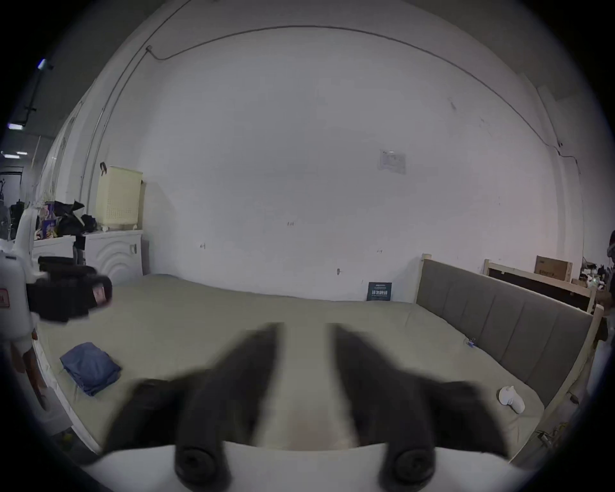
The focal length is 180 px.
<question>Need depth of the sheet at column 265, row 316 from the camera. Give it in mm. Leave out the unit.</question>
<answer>838</answer>
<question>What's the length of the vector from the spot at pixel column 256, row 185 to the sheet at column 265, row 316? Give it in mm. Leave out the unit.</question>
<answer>824</answer>
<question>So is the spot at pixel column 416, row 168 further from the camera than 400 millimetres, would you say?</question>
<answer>yes</answer>
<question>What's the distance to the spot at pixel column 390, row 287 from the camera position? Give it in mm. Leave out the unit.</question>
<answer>1187</answer>
